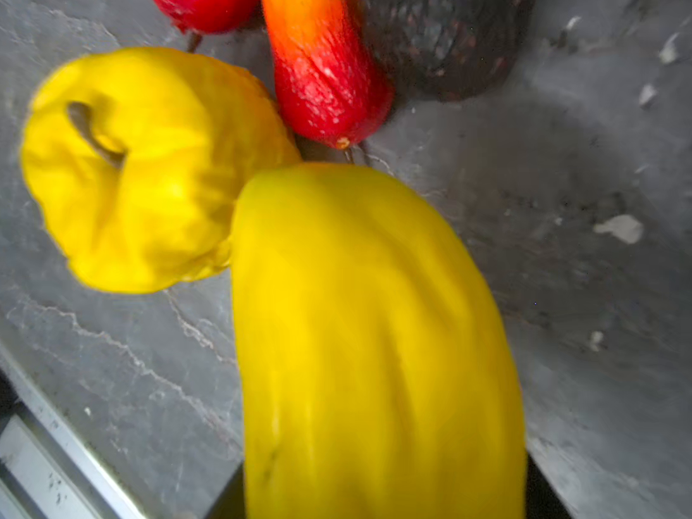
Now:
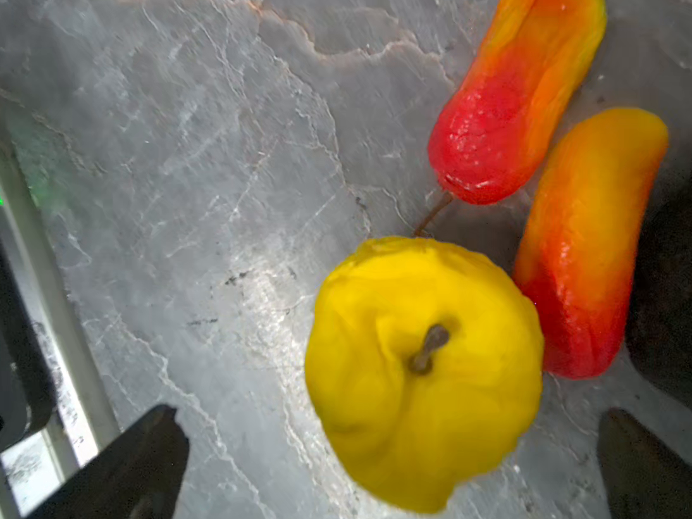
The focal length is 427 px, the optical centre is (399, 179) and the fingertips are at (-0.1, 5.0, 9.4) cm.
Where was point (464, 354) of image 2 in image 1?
[129, 122]
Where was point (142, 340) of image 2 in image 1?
[51, 307]
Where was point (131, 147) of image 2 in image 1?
out of view
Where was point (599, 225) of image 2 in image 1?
out of view
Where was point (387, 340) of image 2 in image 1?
[73, 148]
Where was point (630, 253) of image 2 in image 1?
out of view
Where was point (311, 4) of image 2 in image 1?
out of view
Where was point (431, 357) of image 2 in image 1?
[107, 141]
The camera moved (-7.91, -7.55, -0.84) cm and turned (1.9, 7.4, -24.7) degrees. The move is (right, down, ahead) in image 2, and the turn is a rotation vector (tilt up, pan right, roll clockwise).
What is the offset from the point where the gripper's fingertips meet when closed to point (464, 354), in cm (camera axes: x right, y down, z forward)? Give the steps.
Same point in image 1: (129, 122)
Lens distortion: small
With the camera's turn undone = (129, 122) rotated by (-1.9, -7.4, 24.7) degrees = (101, 3)
Disparity in x = 101 - 464 = -363 px
Pixels from centre = 101 - 399 = -298 px
Depth = (focal length × move right - pixels from centre × move ahead) / disparity = (427 × (-7.91) - (-298) × (-0.84)) / (-363) = (-3377.57 - 250.32) / (-363) = -3627.89 / (-363) = 10.0 cm
Right of the camera ≈ 1.5 cm
Down from the camera ≈ 3.8 cm
Offset = (right, down, depth) - fingertips = (1.5, 3.8, 10.0) - (-0.1, 5.0, 9.4) = (1.6, -1.2, 0.6) cm
Between the fingers? maybe
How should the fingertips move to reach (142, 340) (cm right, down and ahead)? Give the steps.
Same point in image 1: (51, 307)
Lens distortion: small
With the camera's turn undone = (51, 307) rotated by (-1.9, -7.4, 24.7) degrees = (-83, 148)
Disparity in x = -83 - 142 = -225 px
Pixels from centre = -83 - 399 = -482 px
Depth = (focal length × move right - pixels from centre × move ahead) / disparity = (427 × (-7.91) - (-482) × (-0.84)) / (-225) = (-3377.57 - 404.88) / (-225) = -3782.45 / (-225) = 16.8 cm
Right of the camera ≈ -10.1 cm
Down from the camera ≈ 5.9 cm
Offset = (right, down, depth) - fingertips = (-10.1, 5.9, 16.8) - (-0.1, 5.0, 9.4) = (-10.0, 0.9, 7.4) cm
Between the fingers? no
